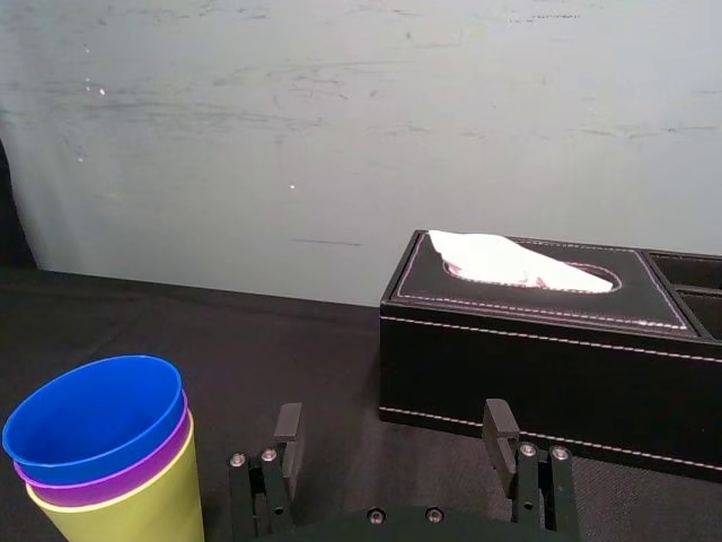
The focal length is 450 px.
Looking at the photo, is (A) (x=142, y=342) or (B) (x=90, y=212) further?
(B) (x=90, y=212)

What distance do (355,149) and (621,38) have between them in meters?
0.35

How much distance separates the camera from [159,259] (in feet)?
2.73

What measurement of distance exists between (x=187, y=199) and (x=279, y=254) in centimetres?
18.2

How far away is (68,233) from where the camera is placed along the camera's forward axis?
0.86 m

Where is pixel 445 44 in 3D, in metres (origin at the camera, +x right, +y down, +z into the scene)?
(0.100, -0.292, 0.552)

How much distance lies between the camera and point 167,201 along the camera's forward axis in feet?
2.52

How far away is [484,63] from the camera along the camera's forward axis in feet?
1.80

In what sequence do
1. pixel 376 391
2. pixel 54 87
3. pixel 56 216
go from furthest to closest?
pixel 56 216
pixel 54 87
pixel 376 391

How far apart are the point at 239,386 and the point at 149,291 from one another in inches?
8.10

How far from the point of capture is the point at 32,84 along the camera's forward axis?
732 mm

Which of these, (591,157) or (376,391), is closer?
(376,391)

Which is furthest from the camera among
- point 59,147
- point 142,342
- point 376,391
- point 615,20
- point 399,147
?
point 59,147

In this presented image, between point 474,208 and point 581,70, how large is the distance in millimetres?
210

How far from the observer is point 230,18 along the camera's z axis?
60.7cm

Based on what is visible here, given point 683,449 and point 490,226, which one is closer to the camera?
point 683,449

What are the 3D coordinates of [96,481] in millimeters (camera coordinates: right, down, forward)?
(-95, 72, 155)

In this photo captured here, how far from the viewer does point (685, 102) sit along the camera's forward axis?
1.674ft

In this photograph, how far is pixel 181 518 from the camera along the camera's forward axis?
192 mm

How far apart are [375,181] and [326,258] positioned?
0.16 metres

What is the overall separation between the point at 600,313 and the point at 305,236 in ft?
1.76

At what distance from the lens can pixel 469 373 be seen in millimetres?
272

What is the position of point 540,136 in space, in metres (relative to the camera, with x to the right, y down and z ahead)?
(0.225, -0.183, 0.568)
